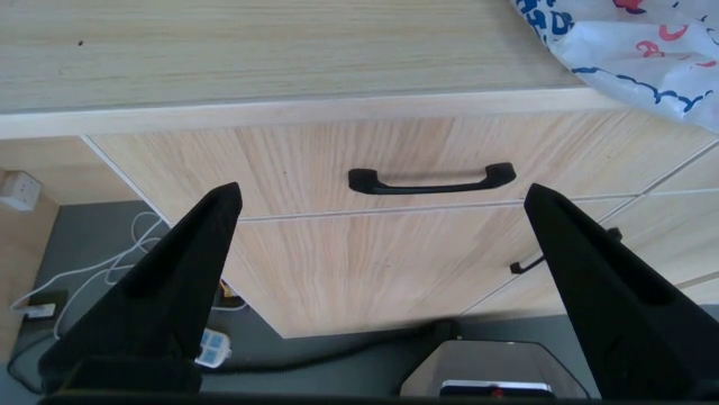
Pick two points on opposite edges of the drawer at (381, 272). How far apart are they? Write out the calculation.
Real span: about 36.9 cm
Edge pixels: (228, 281), (508, 265)
Span in pixels = sqrt((508 - 228)^2 + (281 - 265)^2) = 280 px
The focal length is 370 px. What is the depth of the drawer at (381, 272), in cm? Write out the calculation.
Depth = focal length * real span / span in pixels = 370 * 36.9 / 280 = 48.8 cm
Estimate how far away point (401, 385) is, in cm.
87.9
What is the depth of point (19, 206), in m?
0.879
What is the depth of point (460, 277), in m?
0.536
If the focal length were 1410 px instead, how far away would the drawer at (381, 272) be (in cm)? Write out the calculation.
Depth = focal length * real span / span in pixels = 1410 * 36.9 / 280 = 185.8 cm
